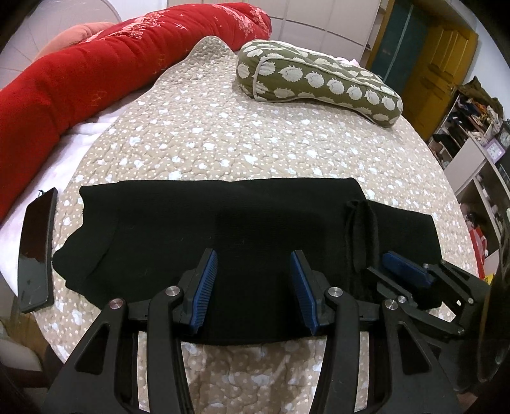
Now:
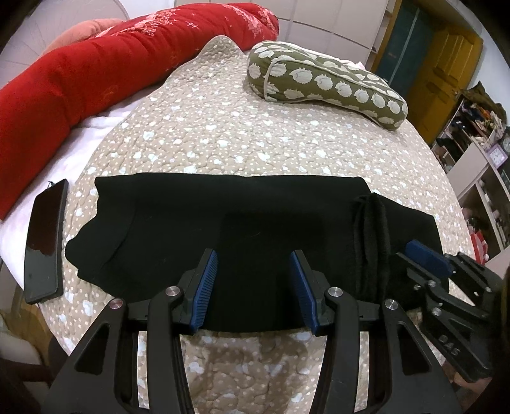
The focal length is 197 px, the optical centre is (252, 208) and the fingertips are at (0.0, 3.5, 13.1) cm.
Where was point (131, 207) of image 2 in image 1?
[114, 217]
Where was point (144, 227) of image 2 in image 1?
[126, 237]
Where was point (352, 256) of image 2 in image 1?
[345, 261]
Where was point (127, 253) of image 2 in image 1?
[111, 264]
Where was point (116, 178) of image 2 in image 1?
[100, 187]
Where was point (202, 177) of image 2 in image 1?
[186, 183]
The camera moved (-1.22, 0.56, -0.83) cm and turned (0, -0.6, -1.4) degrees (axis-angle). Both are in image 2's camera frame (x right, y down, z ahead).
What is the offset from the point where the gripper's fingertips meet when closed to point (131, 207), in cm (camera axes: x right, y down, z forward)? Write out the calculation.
Same point in image 1: (114, 217)
Lens distortion: too large to triangulate
Depth by eye: about 15.8 cm
Right of the camera: about -11.2 cm
Down from the camera: about -0.1 cm
From the fingertips = (right, down, depth) - fingertips = (-11.2, -0.1, 15.8) - (0.0, 3.5, 13.1) = (-11.2, -3.6, 2.7) cm
Would the fingertips close on that exact spot? no
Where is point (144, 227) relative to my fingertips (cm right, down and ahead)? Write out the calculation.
Same point in image 1: (126, 237)
Lens distortion: too large to triangulate
Depth by eye: about 15.1 cm
Right of the camera: about -9.3 cm
Down from the camera: about 1.6 cm
From the fingertips = (right, down, depth) - fingertips = (-9.3, 1.6, 15.1) - (0.0, 3.5, 13.1) = (-9.3, -1.9, 2.0) cm
Would the fingertips close on that exact spot? no
